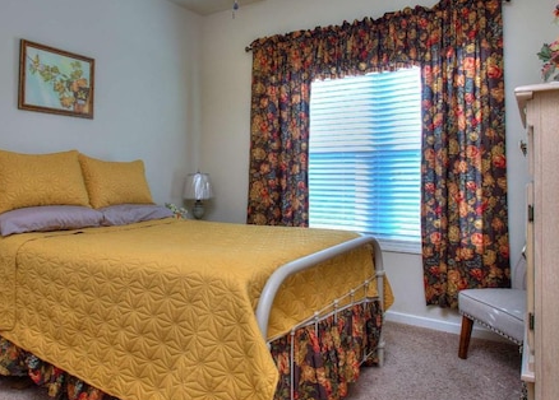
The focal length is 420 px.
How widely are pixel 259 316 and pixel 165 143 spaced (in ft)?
9.05

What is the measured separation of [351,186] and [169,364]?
2368mm

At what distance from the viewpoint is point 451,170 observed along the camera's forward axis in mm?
3109

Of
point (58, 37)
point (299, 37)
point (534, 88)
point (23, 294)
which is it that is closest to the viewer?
point (534, 88)

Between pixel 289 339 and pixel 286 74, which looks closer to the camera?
pixel 289 339

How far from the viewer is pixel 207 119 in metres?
4.21

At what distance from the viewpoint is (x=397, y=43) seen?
324cm

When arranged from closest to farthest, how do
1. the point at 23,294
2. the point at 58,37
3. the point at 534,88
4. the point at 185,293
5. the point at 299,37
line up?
the point at 534,88 < the point at 185,293 < the point at 23,294 < the point at 58,37 < the point at 299,37

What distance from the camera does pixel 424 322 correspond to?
10.9 ft

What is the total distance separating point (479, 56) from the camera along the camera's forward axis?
2990 millimetres

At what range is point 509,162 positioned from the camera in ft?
9.77

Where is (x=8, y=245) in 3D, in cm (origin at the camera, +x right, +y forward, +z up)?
(-144, 210, -24)

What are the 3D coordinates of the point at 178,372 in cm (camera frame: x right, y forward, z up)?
(-37, 153, -62)

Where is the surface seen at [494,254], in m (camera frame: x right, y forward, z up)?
(1.41, 3.01, -0.35)

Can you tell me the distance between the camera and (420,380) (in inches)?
98.0

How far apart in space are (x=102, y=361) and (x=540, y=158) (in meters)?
1.74

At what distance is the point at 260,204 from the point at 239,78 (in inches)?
50.1

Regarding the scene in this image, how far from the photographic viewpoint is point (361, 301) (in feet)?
7.91

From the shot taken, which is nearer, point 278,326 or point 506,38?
point 278,326

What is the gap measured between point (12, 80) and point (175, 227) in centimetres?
147

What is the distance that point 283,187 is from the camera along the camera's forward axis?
12.2ft

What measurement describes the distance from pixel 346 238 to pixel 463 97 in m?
1.44

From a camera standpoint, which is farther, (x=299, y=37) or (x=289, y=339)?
(x=299, y=37)
